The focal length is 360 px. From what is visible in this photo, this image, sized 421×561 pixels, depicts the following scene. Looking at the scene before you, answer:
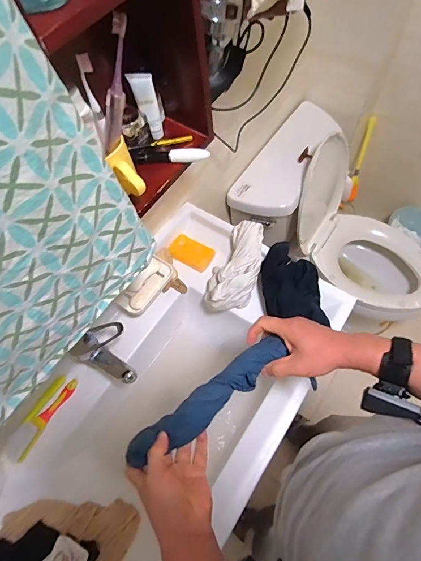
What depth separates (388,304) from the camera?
1.217 metres

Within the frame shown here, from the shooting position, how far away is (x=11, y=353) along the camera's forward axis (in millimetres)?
413

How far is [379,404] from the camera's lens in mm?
459

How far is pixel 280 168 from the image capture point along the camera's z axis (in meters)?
1.129

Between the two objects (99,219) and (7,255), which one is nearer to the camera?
(7,255)

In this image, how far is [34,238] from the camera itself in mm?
350

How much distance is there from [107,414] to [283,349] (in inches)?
19.89

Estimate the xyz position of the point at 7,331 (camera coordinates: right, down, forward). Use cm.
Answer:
(-21.2, 5.3, 39.5)

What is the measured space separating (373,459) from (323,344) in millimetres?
148

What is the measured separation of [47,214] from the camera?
0.343 metres

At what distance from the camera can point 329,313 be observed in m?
0.740

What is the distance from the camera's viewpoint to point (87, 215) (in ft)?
1.304

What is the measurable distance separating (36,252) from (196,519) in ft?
1.158

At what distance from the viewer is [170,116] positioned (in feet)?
2.054

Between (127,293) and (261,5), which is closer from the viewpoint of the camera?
(261,5)

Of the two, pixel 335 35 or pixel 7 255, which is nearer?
pixel 7 255

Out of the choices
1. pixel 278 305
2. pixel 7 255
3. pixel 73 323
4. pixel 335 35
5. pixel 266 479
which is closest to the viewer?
pixel 7 255

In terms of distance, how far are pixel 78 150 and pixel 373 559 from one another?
45.4 centimetres

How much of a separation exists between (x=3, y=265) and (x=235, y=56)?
1.596ft

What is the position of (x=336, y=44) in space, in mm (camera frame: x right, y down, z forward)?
(375, -698, 1011)

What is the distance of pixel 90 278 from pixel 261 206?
722 millimetres

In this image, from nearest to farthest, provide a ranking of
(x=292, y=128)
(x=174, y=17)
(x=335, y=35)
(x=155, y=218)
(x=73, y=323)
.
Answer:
(x=73, y=323) → (x=174, y=17) → (x=155, y=218) → (x=335, y=35) → (x=292, y=128)

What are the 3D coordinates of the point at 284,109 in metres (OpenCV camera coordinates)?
(0.248, -0.567, 1.150)
